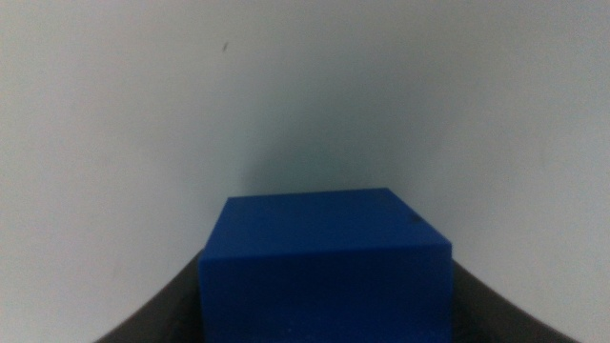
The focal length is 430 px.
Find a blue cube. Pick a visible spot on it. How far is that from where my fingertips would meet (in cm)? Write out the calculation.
Where the fingertips would meet: pixel (318, 284), depth ~ 11.9 cm
Blue cube: pixel (325, 263), depth ~ 9.3 cm
Ahead = object depth - fingertip depth = 9.3 - 11.9 = -2.6 cm
Right of the fingertips ~ 0.1 cm
Down from the fingertips ~ -1.1 cm
Straight-line distance = sqrt(ahead**2 + right**2 + down**2) = sqrt((-2.6)**2 + 0.1**2 + (-1.1)**2) = 2.8 cm
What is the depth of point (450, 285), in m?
0.094
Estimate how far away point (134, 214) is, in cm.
13.8
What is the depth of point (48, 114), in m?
0.129
